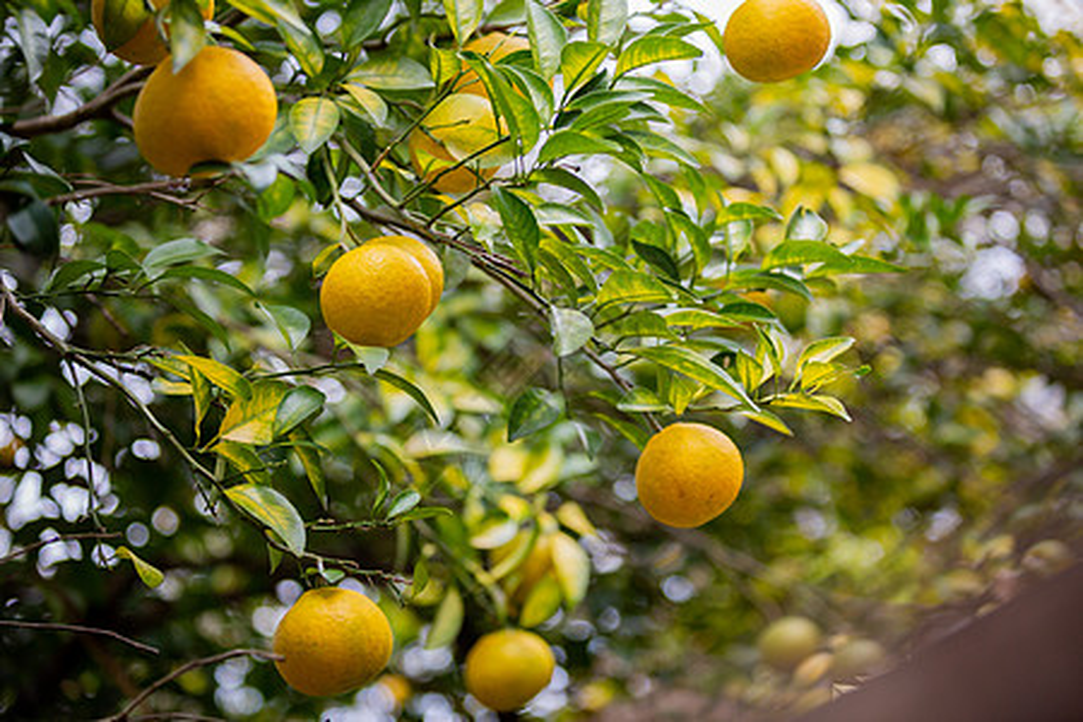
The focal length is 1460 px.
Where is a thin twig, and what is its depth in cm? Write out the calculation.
Location: (87, 448)
Edges: (70, 359), (99, 530)
Size in pixels = sqrt((99 - 70)^2 + (530 - 359)^2) = 173 px
Real size ≈ 10.3 cm
Depth = focal length * real size / size in pixels = 1460 * 10.3 / 173 = 86.9 cm
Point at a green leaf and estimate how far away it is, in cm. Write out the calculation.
Location: (694, 369)
Edges: (629, 350), (754, 403)
Size in pixels = sqrt((754 - 629)^2 + (403 - 350)^2) = 136 px
Real size ≈ 7.4 cm
Depth = focal length * real size / size in pixels = 1460 * 7.4 / 136 = 79.4 cm
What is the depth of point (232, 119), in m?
0.72
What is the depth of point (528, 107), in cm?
77.2
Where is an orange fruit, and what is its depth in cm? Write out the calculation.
Location: (205, 111)
Edges: (135, 140), (270, 85)
Size in pixels = sqrt((270 - 135)^2 + (140 - 85)^2) = 146 px
Real size ≈ 7.2 cm
Depth = focal length * real size / size in pixels = 1460 * 7.2 / 146 = 72.0 cm
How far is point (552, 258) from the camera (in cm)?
84.1
